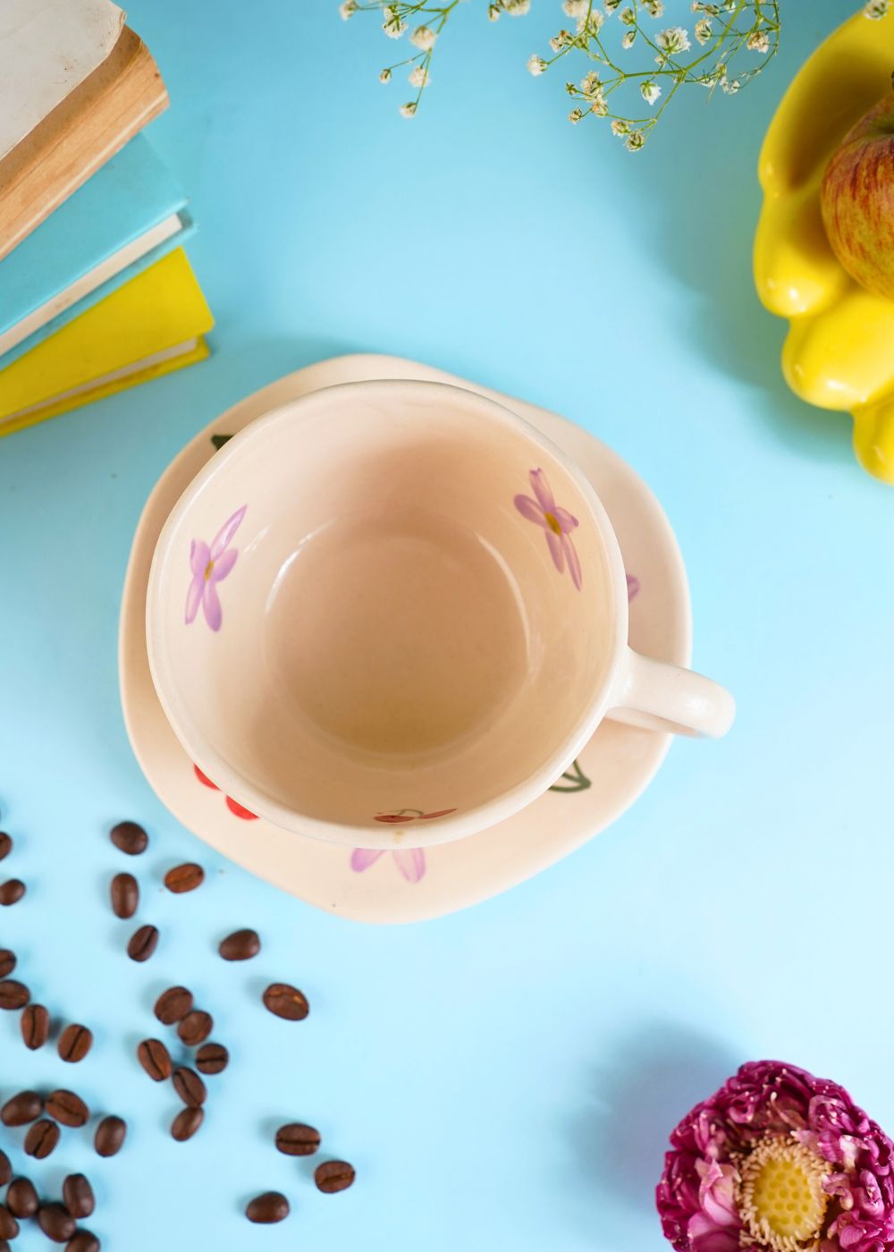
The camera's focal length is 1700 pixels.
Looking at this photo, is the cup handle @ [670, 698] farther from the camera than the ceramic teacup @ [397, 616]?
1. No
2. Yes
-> 1. No
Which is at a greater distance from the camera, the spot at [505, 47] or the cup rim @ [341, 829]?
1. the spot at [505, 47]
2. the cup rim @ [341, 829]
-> 1. the spot at [505, 47]
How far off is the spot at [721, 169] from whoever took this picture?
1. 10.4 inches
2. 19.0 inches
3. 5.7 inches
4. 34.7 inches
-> 2. 19.0 inches
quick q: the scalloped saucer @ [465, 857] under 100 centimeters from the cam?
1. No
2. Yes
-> 2. Yes
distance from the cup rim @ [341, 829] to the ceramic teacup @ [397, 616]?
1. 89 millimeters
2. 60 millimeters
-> 1. 89 millimeters
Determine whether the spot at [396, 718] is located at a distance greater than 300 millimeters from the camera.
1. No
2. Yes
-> 2. Yes
